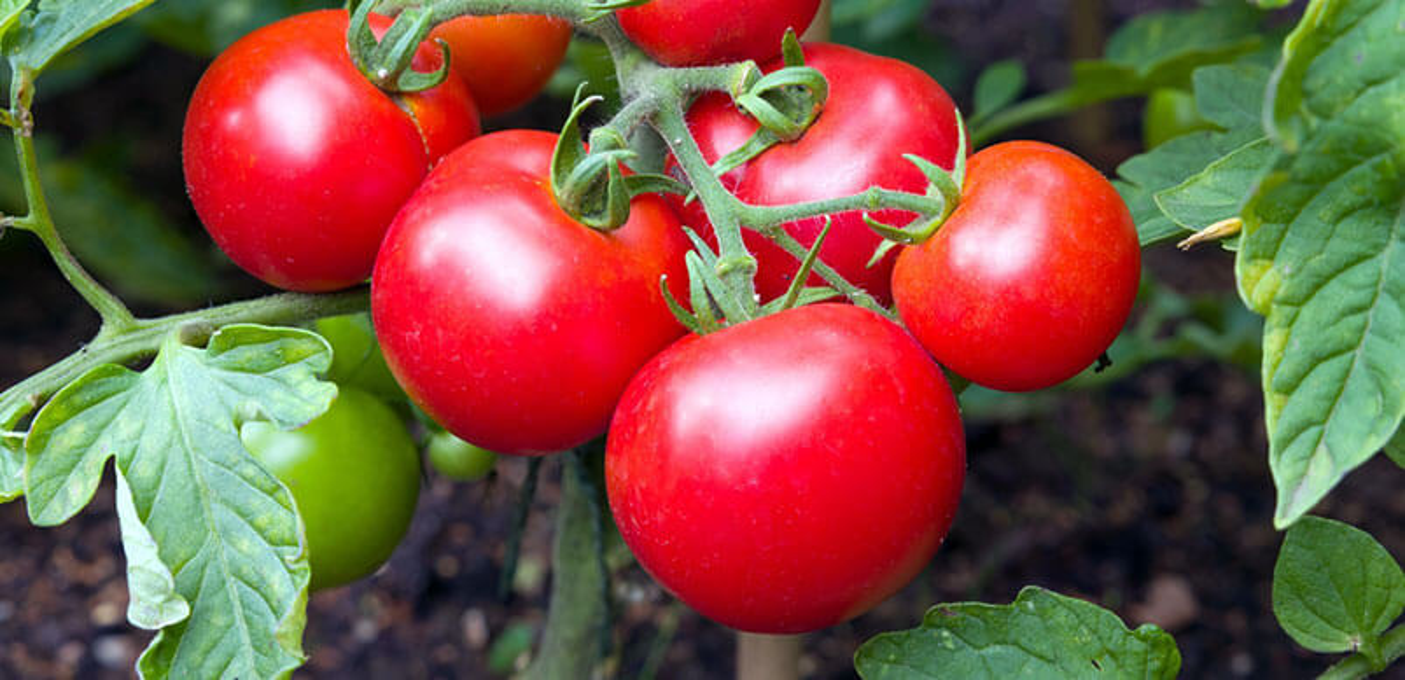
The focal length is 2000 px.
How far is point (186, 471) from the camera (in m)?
0.409
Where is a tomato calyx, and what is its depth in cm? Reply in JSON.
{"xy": [599, 173], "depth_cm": 39.7}
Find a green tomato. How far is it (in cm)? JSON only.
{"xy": [345, 483], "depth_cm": 49.1}
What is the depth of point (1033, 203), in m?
0.387
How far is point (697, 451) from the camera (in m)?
0.383
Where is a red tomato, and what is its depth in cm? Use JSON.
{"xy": [788, 469], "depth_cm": 37.9}
